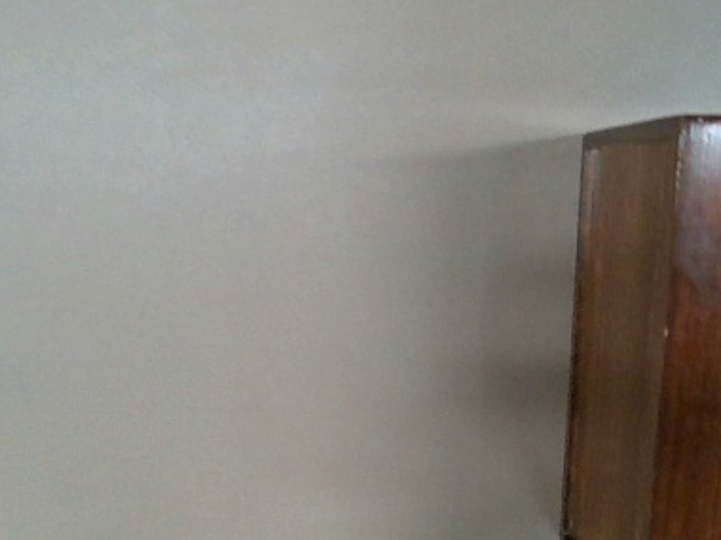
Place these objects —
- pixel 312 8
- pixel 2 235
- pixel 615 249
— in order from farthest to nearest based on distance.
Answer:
pixel 2 235 > pixel 312 8 > pixel 615 249

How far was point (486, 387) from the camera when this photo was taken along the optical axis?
615mm

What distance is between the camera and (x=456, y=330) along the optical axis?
61.1 cm

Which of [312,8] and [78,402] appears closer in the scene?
[312,8]

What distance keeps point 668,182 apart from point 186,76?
38.4cm

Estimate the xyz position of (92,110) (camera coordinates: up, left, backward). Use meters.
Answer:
(0.129, 0.218, -0.608)

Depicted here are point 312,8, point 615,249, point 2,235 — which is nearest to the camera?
point 615,249

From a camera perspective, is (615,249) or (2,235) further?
(2,235)

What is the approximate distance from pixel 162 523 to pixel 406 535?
219mm

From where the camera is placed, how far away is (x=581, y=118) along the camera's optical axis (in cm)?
58.3

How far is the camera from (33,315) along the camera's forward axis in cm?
63.3

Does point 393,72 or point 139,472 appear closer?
point 393,72

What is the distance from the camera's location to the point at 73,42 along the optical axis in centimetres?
60.2

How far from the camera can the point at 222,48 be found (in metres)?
0.595

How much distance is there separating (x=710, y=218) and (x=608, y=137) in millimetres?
156

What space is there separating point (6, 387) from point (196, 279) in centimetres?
19.8

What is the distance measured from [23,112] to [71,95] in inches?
1.68

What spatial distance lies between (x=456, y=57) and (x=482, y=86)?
0.030 m

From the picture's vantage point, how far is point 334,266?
61.1 cm

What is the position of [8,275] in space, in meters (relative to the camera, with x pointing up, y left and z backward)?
(-0.005, 0.299, -0.630)

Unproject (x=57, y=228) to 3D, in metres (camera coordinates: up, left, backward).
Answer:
(0.034, 0.253, -0.622)

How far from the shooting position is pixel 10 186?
62.0cm

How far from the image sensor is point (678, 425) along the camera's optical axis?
39.3 centimetres
